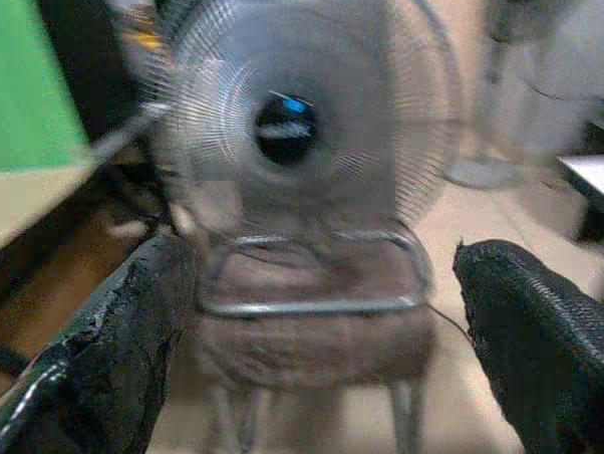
Which lies at the greater depth: the spot at (536, 307) or the spot at (247, 279)?

That's the spot at (247, 279).

Compute the depth of the spot at (304, 4) in camera coordinates. A rough figure will do.

Close to 523 mm.

What depth would a depth sensor at the camera report for the spot at (338, 449)? A rough figure will do.

Looks like 811 mm.

Checking: how far is the spot at (199, 34) from my camera right now? A rough figure will do.

Looks like 527 mm.

If I'm looking through this camera, how far away is the spot at (561, 419)? A rough figure will do.

Maybe 66 mm.

In this picture, how far from the camera is the spot at (516, 347)? A rough figure will do.

It's roughly 76 mm from the lens.

